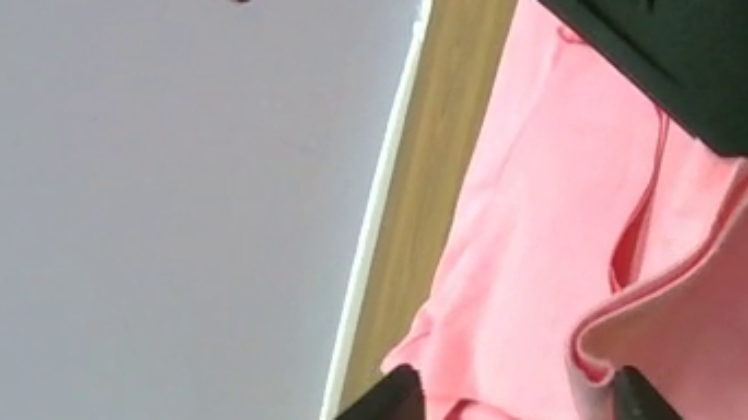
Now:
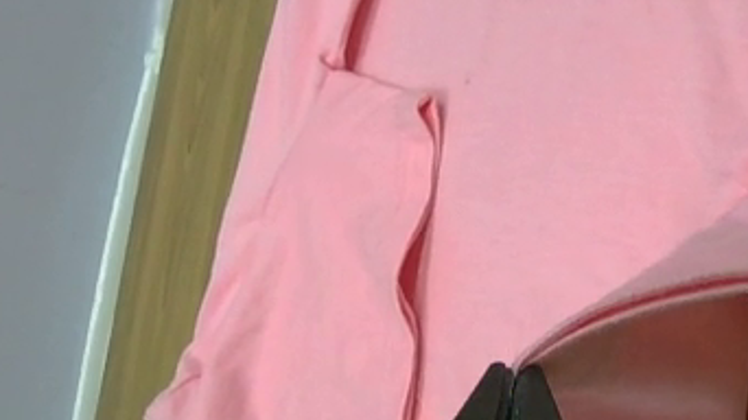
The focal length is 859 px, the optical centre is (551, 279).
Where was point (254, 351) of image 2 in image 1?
[479, 315]
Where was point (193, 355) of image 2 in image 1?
[428, 312]
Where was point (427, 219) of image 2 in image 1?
[647, 200]
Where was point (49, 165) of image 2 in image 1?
[325, 126]
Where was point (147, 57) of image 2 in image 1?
[414, 29]
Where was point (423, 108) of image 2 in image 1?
hidden
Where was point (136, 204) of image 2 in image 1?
[395, 166]
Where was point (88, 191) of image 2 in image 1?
[357, 151]
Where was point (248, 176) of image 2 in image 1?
[487, 145]
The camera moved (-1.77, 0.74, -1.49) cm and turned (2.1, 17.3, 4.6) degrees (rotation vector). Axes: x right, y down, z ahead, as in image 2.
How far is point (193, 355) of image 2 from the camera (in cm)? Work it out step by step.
Same point in image 1: (428, 312)
Lens distortion: small
With the camera's turn undone = (428, 312) rotated by (-2.1, -17.3, -4.6) degrees = (147, 370)
Disparity in x = 147 − 193 = -46 px
Pixels from centre = 147 − 551 = -404 px
Depth = (focal length × move right − pixels from centre × move ahead) ÷ disparity = (859 × (-1.77) − (-404) × (-1.49)) ÷ (-46) = (-1520.43 − 601.96) ÷ (-46) = -2122.39 ÷ (-46) = 46.1 cm
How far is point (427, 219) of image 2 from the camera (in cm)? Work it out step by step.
Same point in image 1: (647, 200)
Lens distortion: small
With the camera's turn undone = (647, 200) rotated by (-2.1, -17.3, -4.6) degrees = (380, 234)
Disparity in x = 380 − 427 = -47 px
Pixels from centre = 380 − 551 = -171 px
Depth = (focal length × move right − pixels from centre × move ahead) ÷ disparity = (859 × (-1.77) − (-171) × (-1.49)) ÷ (-47) = (-1520.43 − 254.79) ÷ (-47) = -1775.22 ÷ (-47) = 37.8 cm
